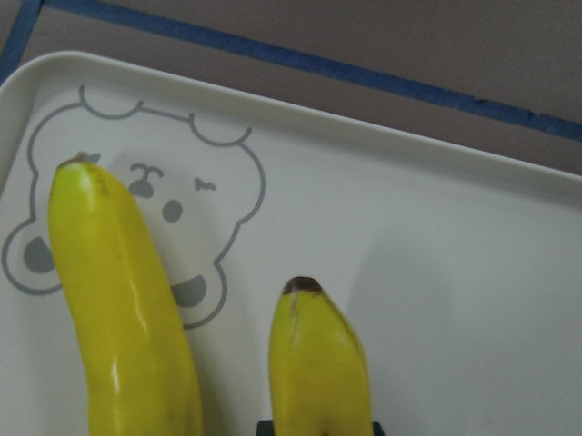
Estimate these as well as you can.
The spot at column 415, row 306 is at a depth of 8 inches.
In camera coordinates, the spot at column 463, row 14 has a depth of 9 inches.
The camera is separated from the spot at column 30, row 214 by 8 inches.
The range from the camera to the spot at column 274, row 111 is 8 inches.
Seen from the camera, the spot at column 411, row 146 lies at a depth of 8 inches.
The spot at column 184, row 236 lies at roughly 8 inches from the camera.
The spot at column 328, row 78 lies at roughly 9 inches from the camera.
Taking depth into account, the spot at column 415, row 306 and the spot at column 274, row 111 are 4 inches apart.
